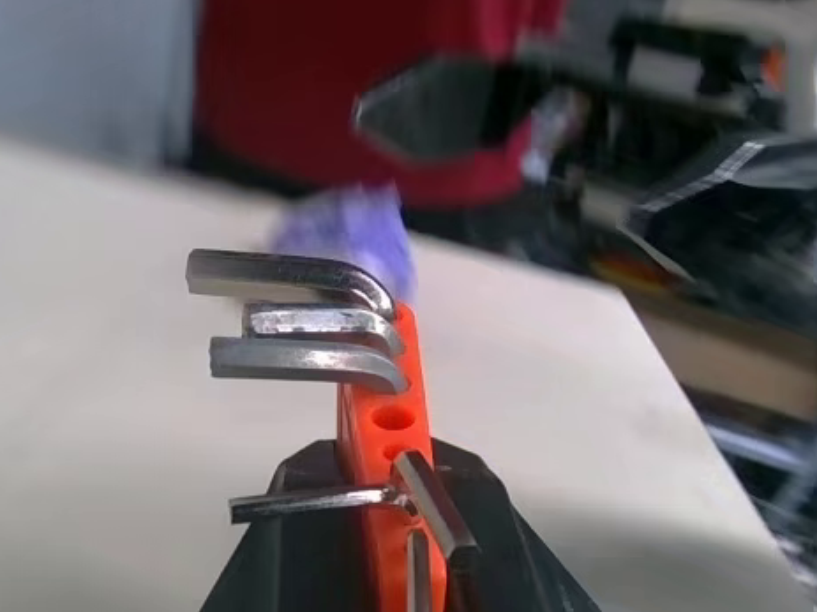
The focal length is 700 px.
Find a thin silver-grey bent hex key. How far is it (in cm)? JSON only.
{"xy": [263, 277], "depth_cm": 8.5}
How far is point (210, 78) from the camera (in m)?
0.77
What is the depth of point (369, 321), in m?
0.09
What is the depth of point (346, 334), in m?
0.08
